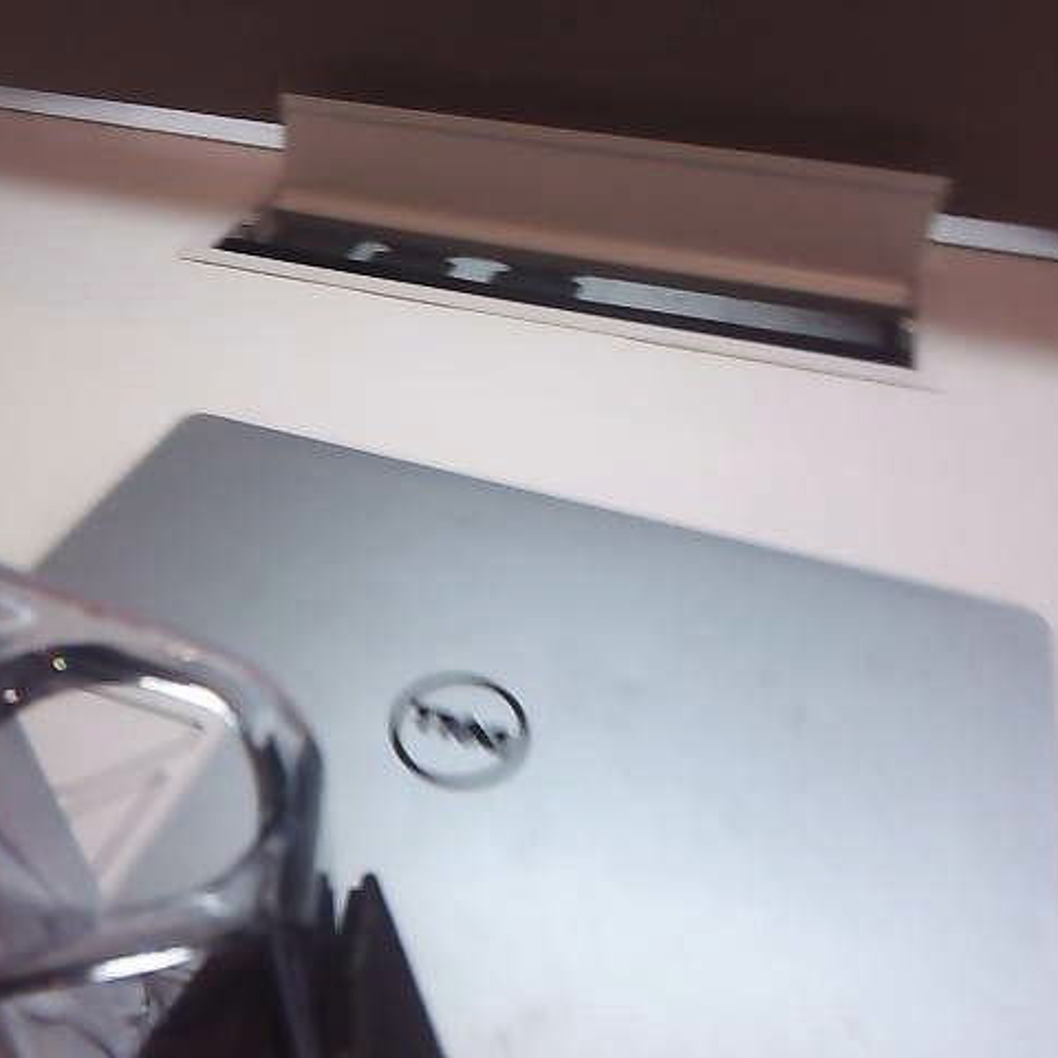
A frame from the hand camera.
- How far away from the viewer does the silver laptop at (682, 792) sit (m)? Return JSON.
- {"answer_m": 0.28}
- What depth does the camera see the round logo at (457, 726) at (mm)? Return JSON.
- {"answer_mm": 292}
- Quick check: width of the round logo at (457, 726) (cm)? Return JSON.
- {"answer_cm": 4}
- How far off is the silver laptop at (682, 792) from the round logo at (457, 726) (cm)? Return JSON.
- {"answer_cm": 6}
